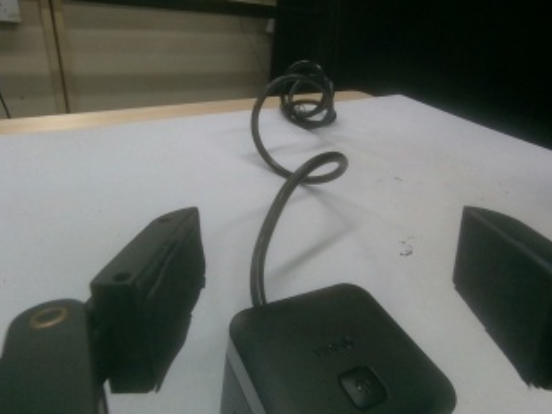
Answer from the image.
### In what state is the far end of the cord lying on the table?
Coiled in loops

### Estimate, in the real 3D scene, the distance from the cube seen at 333,357 to the spot at pixel 214,31. Measure in cm. Roughly is fine. Format: JSON
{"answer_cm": 172}

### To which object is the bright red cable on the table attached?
The cable is not bright red; it is dark grey or black, and it is attached to the boxy device in the foreground.

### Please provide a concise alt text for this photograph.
A boxy device with rounded corners rests on a white tabletop between two gripper fingers.

### Checking: how far is the spot at pixel 214,31 from my camera right now? Measure in cm. Roughly is fine. Format: JSON
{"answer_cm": 162}

### Give me the range from the camera to the spot at pixel 192,223. Measure in cm. Roughly is fine. Format: JSON
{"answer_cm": 9}

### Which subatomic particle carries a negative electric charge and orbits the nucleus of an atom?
The electron

